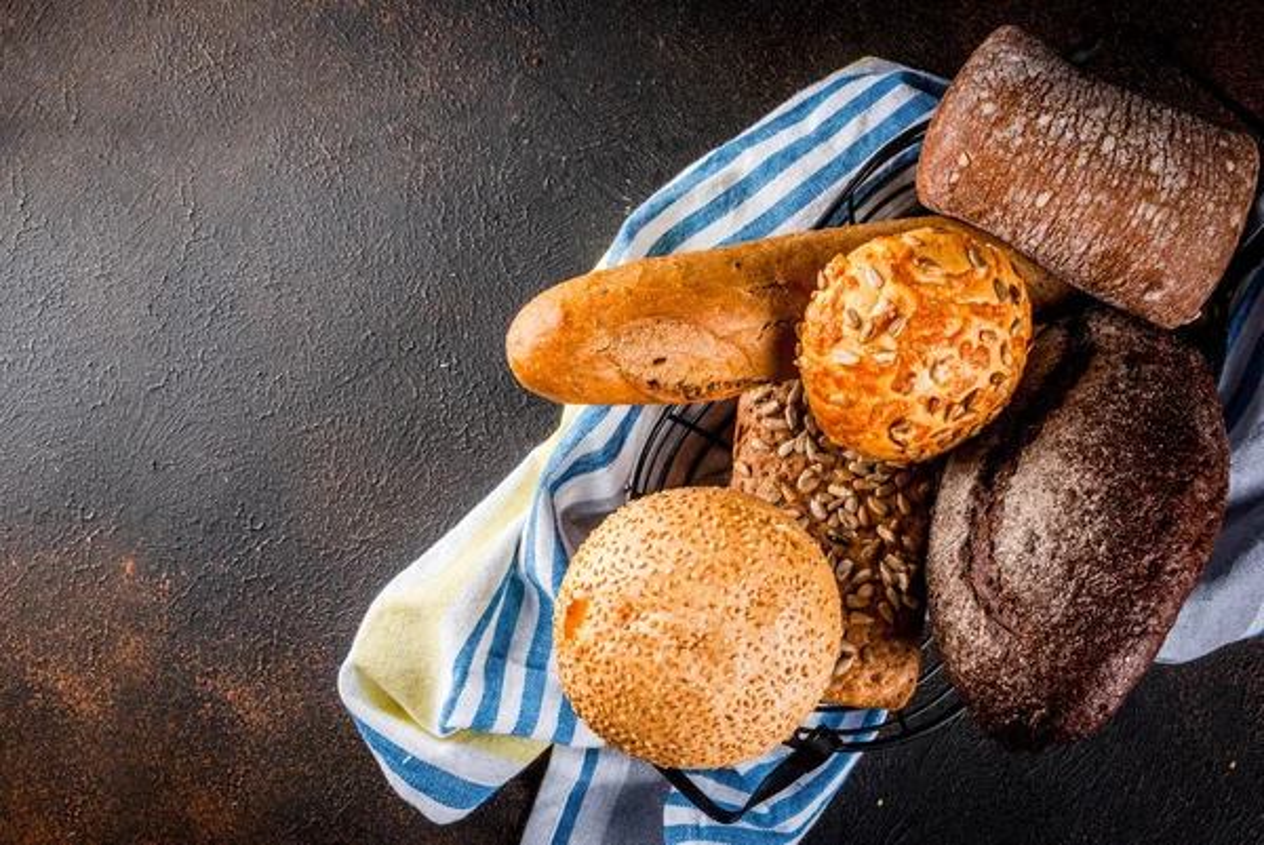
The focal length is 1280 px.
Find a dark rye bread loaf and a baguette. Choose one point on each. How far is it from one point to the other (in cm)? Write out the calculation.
Dark rye bread loaf: pixel (1075, 527), depth ≈ 49.1 cm
Baguette: pixel (696, 319), depth ≈ 51.7 cm
Gap in the image plane ≈ 16.6 cm
Depth gap = 51.7 - 49.1 = 2.6 cm
Total distance = √(gap in the image plane² + depth gap²) = √(16.6² + 2.6²) = 16.8 cm
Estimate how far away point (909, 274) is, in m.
0.477
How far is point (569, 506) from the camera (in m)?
0.622
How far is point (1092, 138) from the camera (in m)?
0.494
